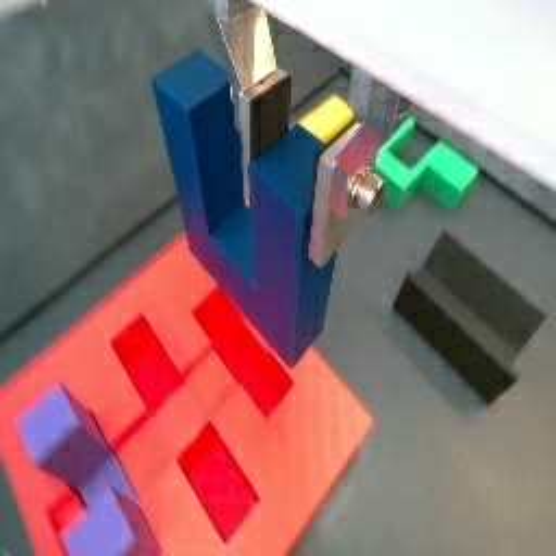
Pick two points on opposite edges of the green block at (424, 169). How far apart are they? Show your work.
Real size ≈ 10.3 cm
Opposite edges: (397, 207), (444, 142)
Apparent size = √((444 - 397)² + (207 - 142)²) = 80 px
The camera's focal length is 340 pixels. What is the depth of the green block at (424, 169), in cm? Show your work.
Distance = focal length · real size / apparent size = 340 · 10.3 / 80 = 43.8 cm
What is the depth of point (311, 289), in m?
0.18
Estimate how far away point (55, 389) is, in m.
0.23
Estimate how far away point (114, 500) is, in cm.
20.2
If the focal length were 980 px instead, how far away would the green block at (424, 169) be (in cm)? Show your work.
Distance = focal length · real size / apparent size = 980 · 10.3 / 80 = 126.2 cm
